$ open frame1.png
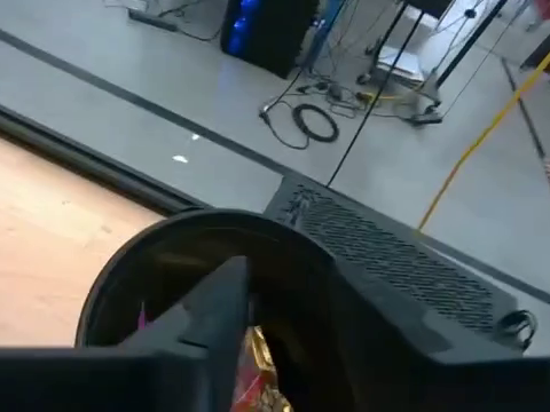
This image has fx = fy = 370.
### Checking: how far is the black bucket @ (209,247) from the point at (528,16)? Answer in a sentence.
The black bucket @ (209,247) and the point at (528,16) are 5.62 meters apart.

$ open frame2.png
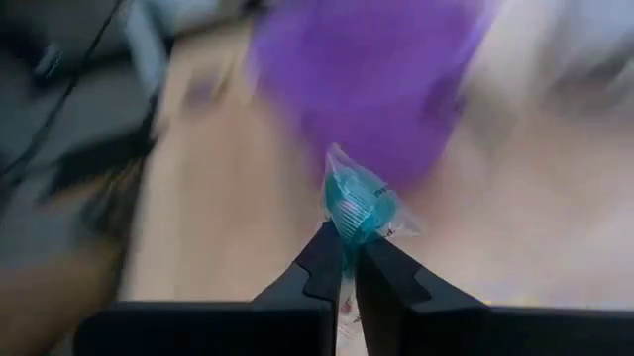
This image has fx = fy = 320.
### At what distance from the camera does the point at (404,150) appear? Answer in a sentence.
Measured from the camera, the point at (404,150) is 0.26 meters away.

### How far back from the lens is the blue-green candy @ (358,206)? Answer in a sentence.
The camera is separated from the blue-green candy @ (358,206) by 0.09 meters.

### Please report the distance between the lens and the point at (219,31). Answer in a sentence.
Seen from the camera, the point at (219,31) lies at a depth of 0.60 meters.

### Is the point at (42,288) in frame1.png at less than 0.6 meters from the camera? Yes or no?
yes

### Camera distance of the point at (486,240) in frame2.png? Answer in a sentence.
The distance from the camera to the point at (486,240) in frame2.png is 0.25 meters.

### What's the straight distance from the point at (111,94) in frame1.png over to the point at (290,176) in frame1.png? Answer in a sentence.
Measured point to point, the point at (111,94) in frame1.png and the point at (290,176) in frame1.png are 1.22 meters apart.

